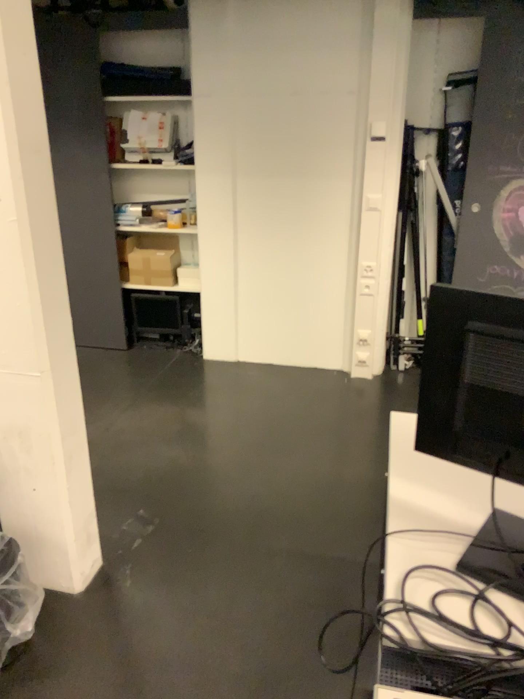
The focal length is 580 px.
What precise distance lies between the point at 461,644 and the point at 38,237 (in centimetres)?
138

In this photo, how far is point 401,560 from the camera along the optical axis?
109 centimetres

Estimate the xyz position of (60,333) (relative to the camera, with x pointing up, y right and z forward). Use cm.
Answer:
(3, -60, 173)

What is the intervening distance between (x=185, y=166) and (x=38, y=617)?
111 inches

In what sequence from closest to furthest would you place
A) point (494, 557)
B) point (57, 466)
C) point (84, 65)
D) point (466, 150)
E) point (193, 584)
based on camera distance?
point (494, 557), point (57, 466), point (193, 584), point (466, 150), point (84, 65)

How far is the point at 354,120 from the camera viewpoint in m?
3.21

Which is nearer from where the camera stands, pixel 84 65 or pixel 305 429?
pixel 305 429

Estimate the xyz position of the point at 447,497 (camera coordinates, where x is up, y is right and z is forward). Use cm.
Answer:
(-34, 41, 126)

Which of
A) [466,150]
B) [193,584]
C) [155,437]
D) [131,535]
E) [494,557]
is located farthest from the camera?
[466,150]

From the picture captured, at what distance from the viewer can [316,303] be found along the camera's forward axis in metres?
3.68

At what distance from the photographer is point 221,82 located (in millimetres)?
3330

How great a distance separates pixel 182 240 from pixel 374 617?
3.03 m

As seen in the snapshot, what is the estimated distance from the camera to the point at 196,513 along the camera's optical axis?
7.85 ft

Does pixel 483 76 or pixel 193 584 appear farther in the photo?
pixel 483 76

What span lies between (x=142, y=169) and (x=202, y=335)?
1180mm

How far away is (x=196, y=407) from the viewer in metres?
3.30

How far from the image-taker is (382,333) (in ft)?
12.4

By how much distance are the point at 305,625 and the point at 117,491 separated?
1.07 metres

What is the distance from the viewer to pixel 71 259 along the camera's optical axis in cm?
393

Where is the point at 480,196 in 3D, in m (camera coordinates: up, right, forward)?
(0.82, 1.24, 3.24)

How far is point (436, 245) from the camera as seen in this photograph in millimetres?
3668

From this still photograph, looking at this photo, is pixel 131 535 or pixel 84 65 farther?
pixel 84 65

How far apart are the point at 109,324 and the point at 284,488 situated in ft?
6.87
